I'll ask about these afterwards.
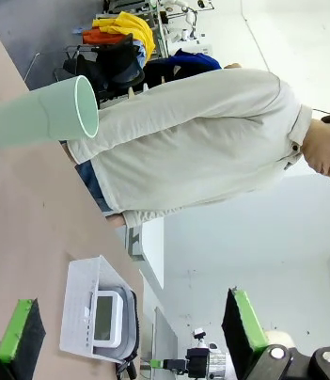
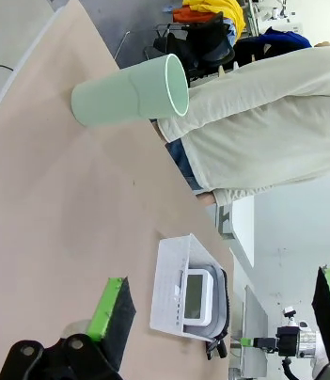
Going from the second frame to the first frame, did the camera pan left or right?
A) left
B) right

B

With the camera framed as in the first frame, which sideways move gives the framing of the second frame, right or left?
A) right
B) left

B

